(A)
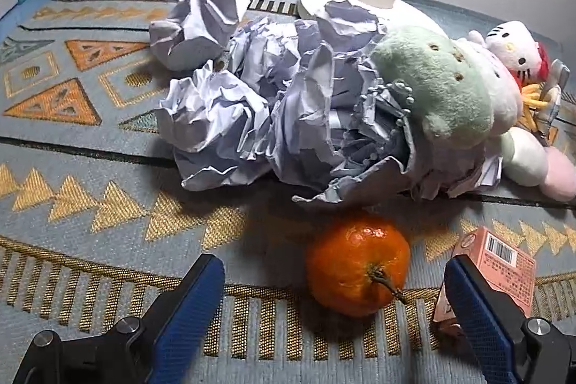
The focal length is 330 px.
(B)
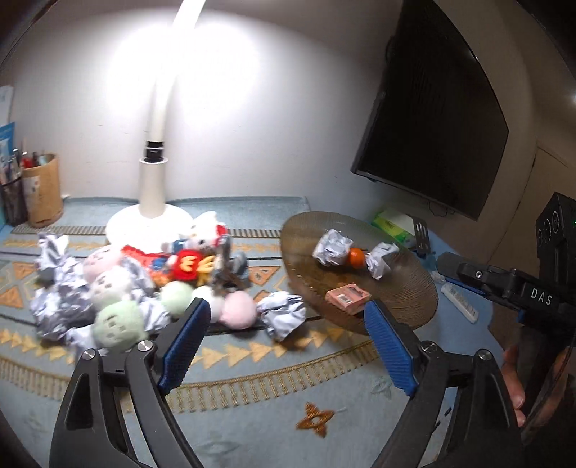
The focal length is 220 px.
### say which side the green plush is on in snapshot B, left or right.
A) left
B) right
A)

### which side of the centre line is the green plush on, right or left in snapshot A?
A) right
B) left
A)

